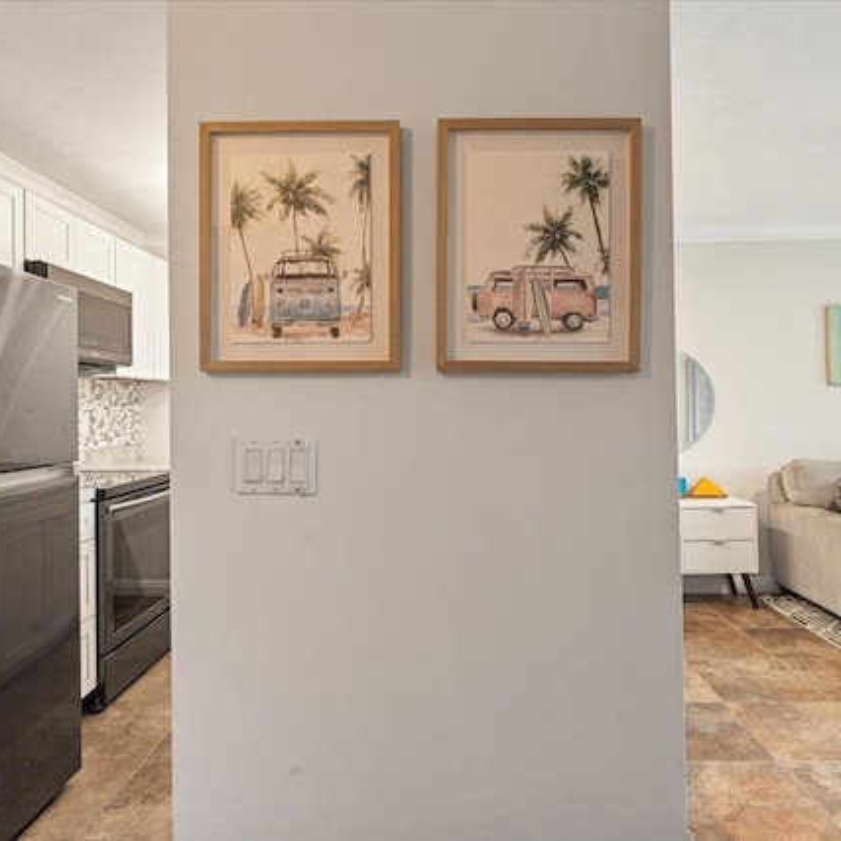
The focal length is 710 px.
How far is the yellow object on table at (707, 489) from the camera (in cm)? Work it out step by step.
Endpoints: (686, 494), (727, 494)
Real size ≈ 26.8 cm
Apparent size = 727 − 686 = 41 px
Depth = focal length × real size ÷ apparent size = 710 × 26.8 ÷ 41 = 464.1 cm
